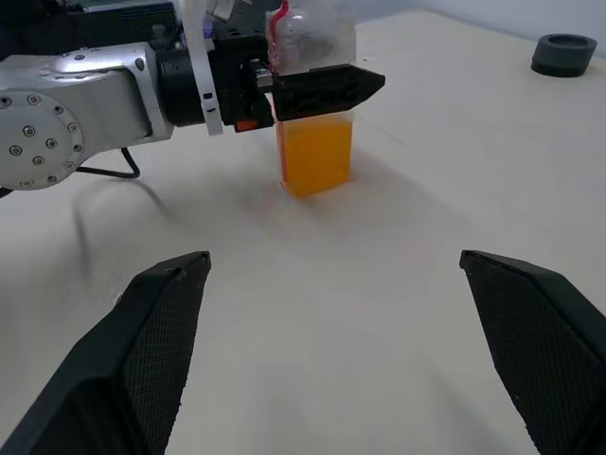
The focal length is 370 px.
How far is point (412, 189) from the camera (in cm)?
32.0
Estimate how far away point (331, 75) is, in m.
0.248
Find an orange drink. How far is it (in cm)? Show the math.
Pixel: (316, 152)
Edge pixels: (280, 160), (351, 151)
Size in pixels = √((351 - 280)² + (160 - 151)²) = 72 px
True size ≈ 6.1 cm
Depth = focal length × true size / size in pixels = 370 × 6.1 / 72 = 31.3 cm
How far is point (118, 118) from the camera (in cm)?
23.6
